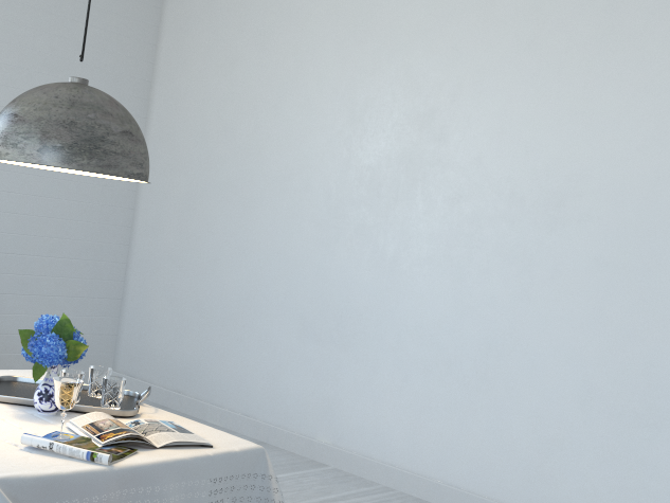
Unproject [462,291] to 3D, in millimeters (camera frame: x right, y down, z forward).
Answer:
(746, 238, 5630)

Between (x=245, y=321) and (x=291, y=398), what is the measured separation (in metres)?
0.69

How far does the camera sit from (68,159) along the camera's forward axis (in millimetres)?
2984

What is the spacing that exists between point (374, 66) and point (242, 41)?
1242mm

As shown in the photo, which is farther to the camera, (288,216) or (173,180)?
(173,180)

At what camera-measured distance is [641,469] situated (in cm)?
492

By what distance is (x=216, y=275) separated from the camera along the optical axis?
689cm

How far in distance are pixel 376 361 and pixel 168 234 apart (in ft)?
7.13

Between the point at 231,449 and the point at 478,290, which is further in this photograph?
the point at 478,290

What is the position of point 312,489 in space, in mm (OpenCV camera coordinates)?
(-131, 1391, 5473)

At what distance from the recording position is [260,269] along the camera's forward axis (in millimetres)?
6623

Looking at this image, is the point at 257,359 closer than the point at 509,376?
No

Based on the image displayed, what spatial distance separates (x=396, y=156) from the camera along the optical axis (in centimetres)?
598

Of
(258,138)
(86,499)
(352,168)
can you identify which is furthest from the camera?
(258,138)

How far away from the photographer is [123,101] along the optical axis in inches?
288

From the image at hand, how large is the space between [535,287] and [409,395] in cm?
105

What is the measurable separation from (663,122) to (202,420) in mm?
3730

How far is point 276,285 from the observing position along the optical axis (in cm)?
652

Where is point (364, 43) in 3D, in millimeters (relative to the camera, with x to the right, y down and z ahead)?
(190, -1358, 6202)

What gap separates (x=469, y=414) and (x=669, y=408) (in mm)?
1133

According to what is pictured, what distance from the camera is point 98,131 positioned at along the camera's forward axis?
305cm

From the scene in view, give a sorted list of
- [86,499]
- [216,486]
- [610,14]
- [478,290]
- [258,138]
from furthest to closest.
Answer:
[258,138] > [478,290] > [610,14] > [216,486] > [86,499]

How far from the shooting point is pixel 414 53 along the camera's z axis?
5.96 meters
